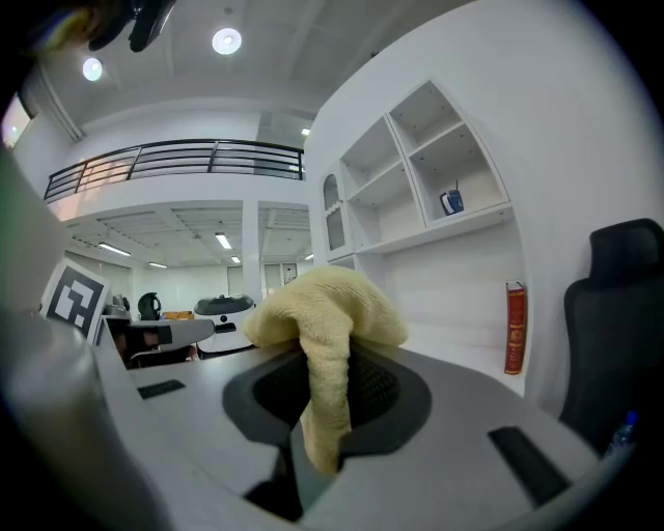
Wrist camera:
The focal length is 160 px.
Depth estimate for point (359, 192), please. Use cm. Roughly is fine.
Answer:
79 centimeters.
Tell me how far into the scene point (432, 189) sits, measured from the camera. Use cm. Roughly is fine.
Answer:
59 centimeters.
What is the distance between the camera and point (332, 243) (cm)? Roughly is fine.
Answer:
101 centimeters.
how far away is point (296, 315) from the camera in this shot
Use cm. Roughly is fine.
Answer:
8 centimeters.
